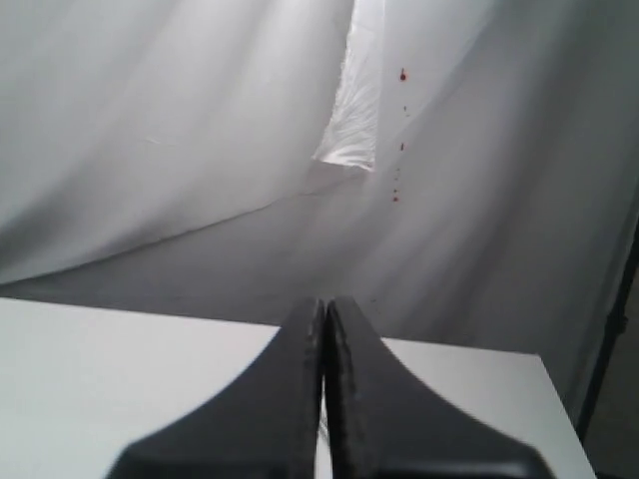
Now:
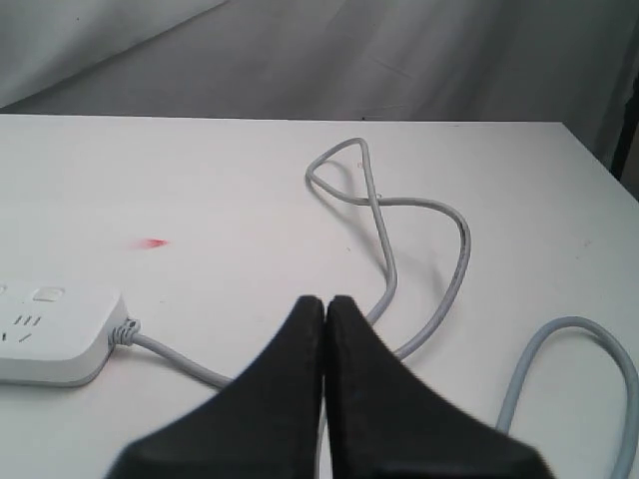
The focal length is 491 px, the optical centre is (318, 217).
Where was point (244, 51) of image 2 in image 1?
[274, 240]
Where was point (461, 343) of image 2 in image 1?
out of view
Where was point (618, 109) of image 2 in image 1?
[599, 313]
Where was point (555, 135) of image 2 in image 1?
[530, 370]
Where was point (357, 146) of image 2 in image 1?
hidden
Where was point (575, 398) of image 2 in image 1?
out of view
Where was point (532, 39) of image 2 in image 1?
[521, 250]
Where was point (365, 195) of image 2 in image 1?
hidden
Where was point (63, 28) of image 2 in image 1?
[128, 215]
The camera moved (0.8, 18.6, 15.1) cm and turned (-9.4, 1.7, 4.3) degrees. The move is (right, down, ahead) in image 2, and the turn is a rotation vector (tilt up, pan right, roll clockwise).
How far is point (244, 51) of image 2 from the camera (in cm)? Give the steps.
Match in image 1: (274, 240)
Lens distortion: small
With the camera's turn undone = (274, 240) rotated by (9.4, -1.7, -4.3) degrees = (258, 163)
Shift in y = 163 - 51 = 112 px
Pixels from centre = 163 - 217 = -54 px
Depth = (focal length * move down - pixels from centre * move ahead) / shift = (491 * 18.6 - (-54) * 15.1) / 112 = (9132.6 - (-815.4)) / 112 = 9948 / 112 = 88.8 cm
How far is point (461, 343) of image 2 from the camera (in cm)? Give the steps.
Match in image 1: out of view, so can't triangulate
Depth by eye: about 35.1 cm
